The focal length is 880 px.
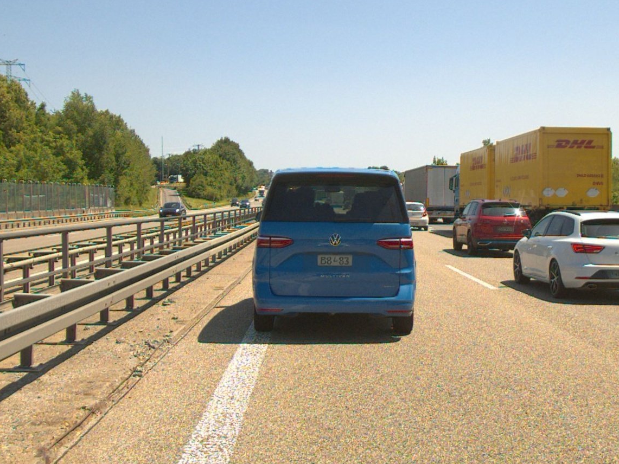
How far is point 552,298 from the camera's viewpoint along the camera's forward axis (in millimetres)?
14432

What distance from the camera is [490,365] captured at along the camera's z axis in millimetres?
8337

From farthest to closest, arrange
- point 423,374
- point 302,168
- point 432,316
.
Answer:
point 432,316 > point 302,168 > point 423,374

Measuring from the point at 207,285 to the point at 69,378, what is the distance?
25.9ft

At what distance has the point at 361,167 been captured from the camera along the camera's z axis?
1000 centimetres

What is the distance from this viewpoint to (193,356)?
8830mm

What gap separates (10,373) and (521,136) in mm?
27907

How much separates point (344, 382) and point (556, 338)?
347 centimetres

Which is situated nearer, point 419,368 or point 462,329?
point 419,368

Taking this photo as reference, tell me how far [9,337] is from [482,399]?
3.51m

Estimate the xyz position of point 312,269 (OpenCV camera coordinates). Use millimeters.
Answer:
(30, 386, 9610)

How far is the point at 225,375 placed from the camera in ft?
25.5

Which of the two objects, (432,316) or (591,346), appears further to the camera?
(432,316)

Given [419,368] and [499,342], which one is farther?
[499,342]

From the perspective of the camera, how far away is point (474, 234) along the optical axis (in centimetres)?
2535

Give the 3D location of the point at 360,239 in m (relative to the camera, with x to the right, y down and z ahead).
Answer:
(0.56, 0.08, 9.60)

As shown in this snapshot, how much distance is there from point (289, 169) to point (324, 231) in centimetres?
83

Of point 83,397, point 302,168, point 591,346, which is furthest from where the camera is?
point 302,168

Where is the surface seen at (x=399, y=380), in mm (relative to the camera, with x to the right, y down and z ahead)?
(790, 1236, 7683)

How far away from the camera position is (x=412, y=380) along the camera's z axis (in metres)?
7.56

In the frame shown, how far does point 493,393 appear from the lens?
703 cm

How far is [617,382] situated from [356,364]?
7.73ft

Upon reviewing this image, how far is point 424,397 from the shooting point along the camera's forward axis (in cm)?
696
